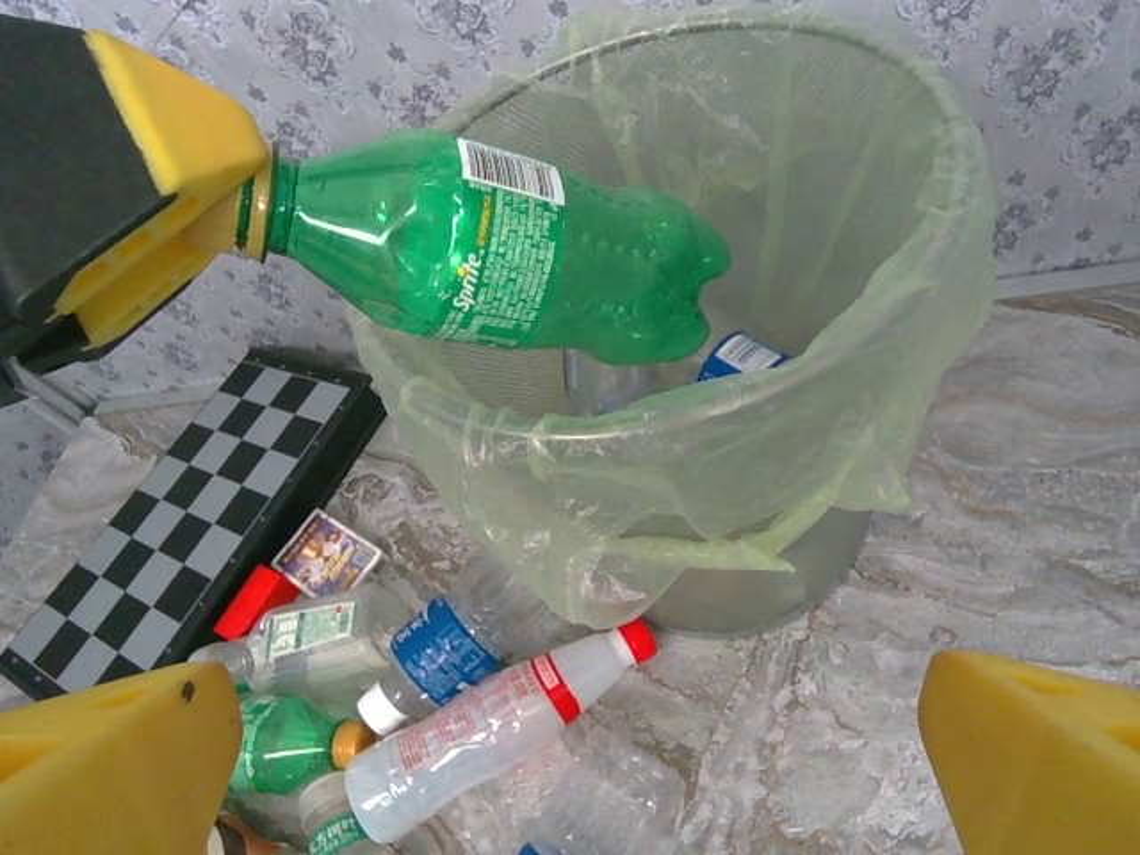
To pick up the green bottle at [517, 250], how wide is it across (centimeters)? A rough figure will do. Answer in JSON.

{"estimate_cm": 6}

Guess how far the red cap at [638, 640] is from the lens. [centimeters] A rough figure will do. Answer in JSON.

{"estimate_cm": 44}

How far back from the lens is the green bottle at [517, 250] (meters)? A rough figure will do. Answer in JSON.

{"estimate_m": 0.19}

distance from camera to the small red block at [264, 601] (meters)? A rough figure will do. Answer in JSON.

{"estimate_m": 0.55}

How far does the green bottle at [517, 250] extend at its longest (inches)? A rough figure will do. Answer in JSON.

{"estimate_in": 5}

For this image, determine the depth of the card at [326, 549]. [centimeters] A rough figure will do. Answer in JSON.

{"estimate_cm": 57}

